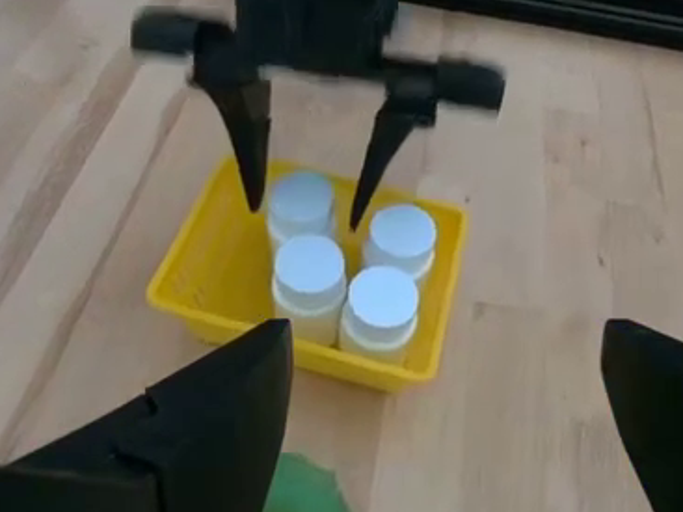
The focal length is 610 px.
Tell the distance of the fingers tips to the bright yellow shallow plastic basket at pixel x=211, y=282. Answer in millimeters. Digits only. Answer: 284
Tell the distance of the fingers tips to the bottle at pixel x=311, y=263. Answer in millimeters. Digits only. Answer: 206
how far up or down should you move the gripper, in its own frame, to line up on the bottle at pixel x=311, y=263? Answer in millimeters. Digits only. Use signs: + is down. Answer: 64
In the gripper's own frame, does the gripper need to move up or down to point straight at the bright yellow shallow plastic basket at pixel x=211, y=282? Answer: down
